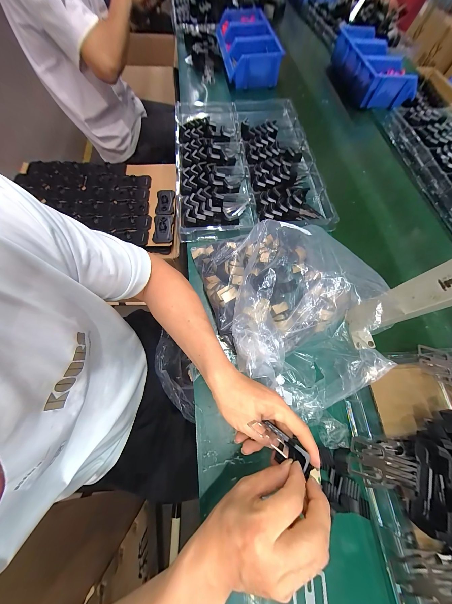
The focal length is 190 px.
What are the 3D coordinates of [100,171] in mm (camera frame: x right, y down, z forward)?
(-435, -451, 664)

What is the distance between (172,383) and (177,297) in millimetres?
266

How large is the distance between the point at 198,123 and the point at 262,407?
680 mm

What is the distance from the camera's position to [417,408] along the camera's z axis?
318 mm

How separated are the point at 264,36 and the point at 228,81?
16.2 centimetres

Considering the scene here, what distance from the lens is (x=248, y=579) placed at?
0.17 metres

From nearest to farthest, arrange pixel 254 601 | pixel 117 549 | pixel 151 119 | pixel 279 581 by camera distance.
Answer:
pixel 279 581 < pixel 254 601 < pixel 117 549 < pixel 151 119

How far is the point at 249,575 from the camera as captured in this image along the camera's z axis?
0.17 metres

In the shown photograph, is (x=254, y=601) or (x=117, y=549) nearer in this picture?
(x=254, y=601)

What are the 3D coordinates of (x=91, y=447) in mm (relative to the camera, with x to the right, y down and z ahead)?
(-218, 235, 310)

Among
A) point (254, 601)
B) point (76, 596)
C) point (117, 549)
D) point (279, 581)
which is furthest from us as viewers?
point (117, 549)

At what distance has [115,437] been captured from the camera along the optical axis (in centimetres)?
37.0

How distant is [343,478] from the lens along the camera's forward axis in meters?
0.28

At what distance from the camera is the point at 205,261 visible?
37.6cm

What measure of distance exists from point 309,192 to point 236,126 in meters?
0.32

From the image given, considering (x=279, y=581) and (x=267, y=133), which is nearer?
(x=279, y=581)

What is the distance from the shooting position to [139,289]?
0.31 metres

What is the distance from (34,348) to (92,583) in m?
0.49

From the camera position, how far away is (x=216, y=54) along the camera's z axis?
0.68m

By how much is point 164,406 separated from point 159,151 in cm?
92.6

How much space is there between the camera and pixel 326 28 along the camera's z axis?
35.48 inches

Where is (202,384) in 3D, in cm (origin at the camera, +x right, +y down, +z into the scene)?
(-4.0, 14.2, 33.0)

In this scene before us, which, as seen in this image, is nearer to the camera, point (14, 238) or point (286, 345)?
point (14, 238)
